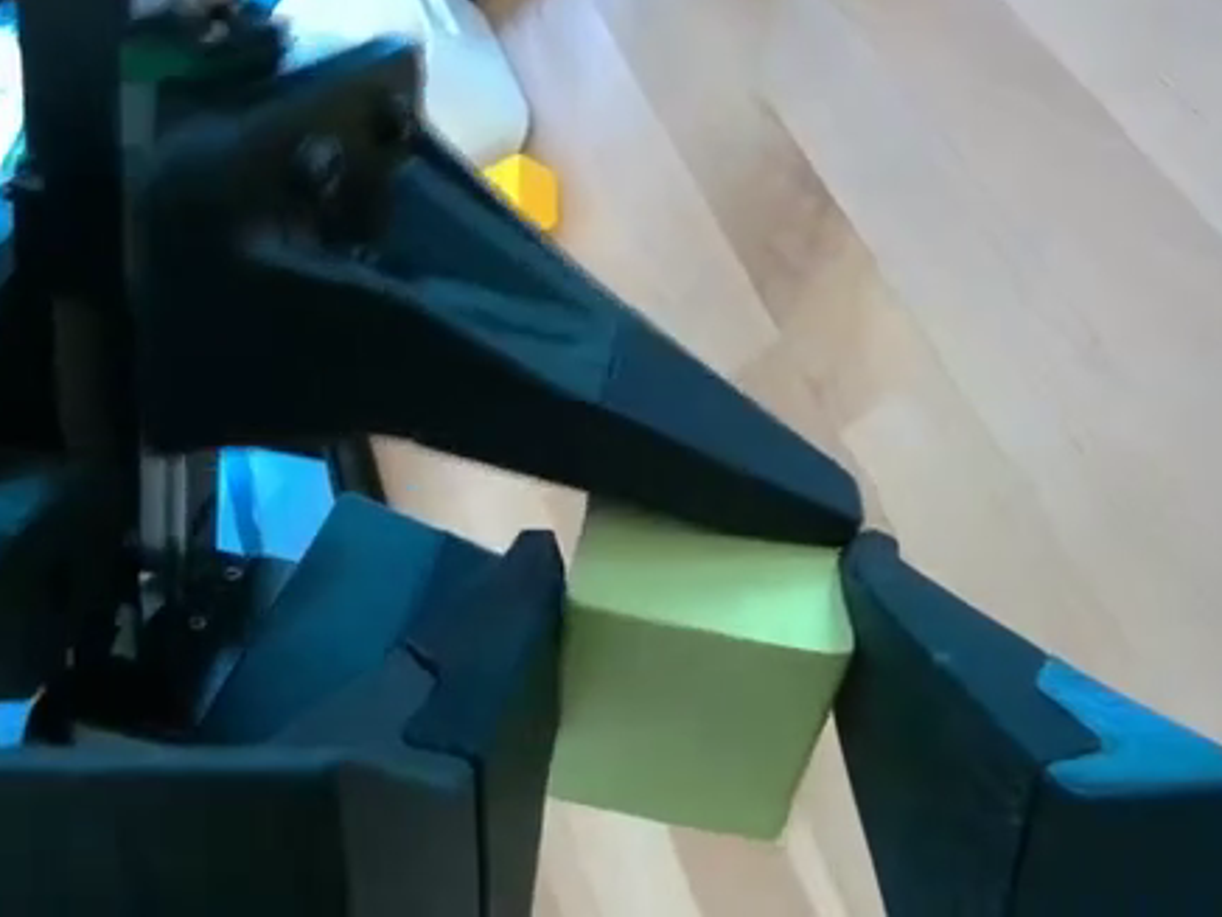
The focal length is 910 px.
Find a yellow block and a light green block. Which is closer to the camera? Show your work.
Yellow block: at (536, 178), depth ≈ 46.6 cm
Light green block: at (704, 654), depth ≈ 9.3 cm
Compare the depths: 9.3 < 46.6
Answer: light green block
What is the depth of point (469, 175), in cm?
11.5
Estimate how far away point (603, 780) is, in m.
0.102
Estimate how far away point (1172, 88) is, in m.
0.306
